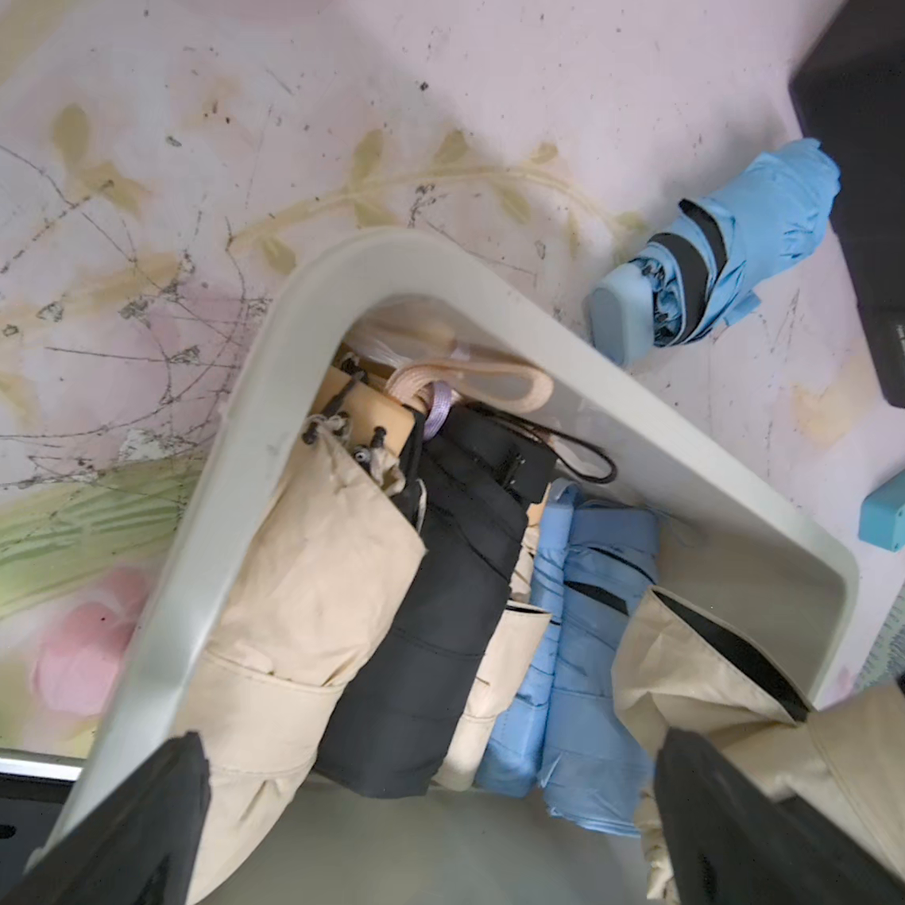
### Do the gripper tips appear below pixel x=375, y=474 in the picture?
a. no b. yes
b

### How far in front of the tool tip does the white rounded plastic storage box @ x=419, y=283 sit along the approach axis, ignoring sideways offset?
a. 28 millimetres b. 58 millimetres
b

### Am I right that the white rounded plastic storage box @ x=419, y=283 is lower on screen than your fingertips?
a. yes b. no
b

